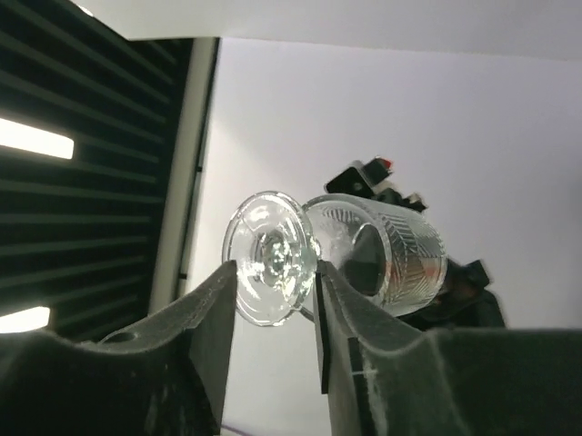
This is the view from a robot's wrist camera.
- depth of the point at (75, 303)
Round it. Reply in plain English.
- Depth: 2.0 m.
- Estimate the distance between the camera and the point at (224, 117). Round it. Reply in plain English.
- Maybe 0.9 m.
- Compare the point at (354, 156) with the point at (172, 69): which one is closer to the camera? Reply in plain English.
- Closer: the point at (354, 156)
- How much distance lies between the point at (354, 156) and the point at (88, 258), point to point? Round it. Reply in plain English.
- Straight line: 1.9 m.
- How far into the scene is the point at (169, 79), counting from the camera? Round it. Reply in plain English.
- 2.6 m, roughly.
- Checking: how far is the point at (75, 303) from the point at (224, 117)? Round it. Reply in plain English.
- About 1.7 m.
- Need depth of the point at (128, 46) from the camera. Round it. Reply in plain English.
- Maybe 2.1 m.
